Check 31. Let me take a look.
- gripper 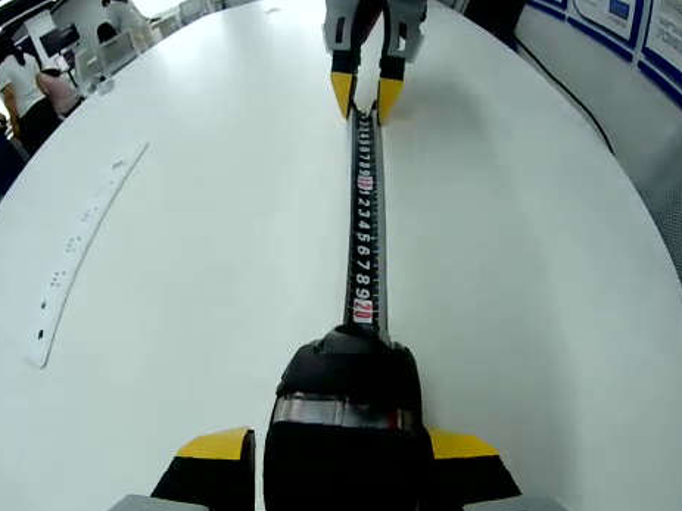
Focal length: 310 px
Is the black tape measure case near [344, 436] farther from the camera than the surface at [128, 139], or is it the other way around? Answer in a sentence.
My answer is the surface at [128, 139].
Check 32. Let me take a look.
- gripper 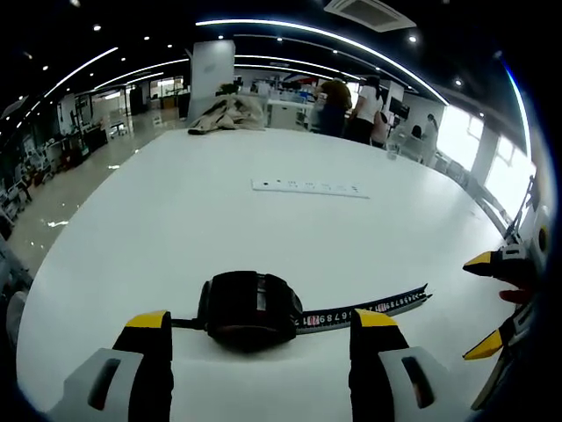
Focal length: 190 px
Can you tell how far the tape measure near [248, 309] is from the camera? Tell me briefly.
Maybe 117mm.
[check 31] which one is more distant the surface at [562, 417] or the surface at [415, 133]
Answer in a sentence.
The surface at [415, 133] is the farther one.
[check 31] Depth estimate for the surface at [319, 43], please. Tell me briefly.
478mm or so.
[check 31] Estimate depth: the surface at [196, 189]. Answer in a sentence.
The camera is 257mm from the surface at [196, 189].
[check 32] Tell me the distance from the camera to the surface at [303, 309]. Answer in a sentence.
The surface at [303, 309] sits about 201mm away.
